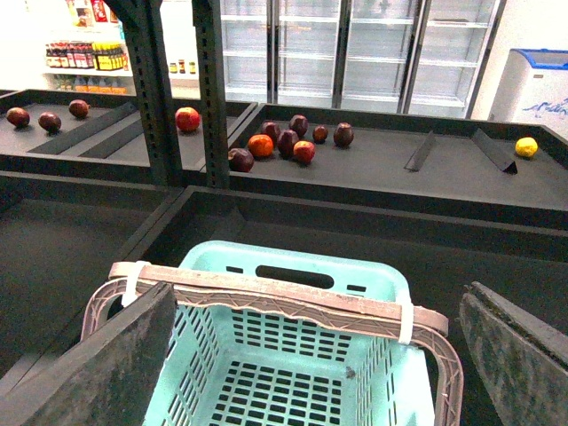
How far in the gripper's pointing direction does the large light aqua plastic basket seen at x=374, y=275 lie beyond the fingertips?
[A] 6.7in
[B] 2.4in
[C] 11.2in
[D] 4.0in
[C]
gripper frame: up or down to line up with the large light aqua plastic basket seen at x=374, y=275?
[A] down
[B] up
[A]
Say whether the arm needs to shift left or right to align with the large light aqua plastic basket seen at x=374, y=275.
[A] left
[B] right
[B]
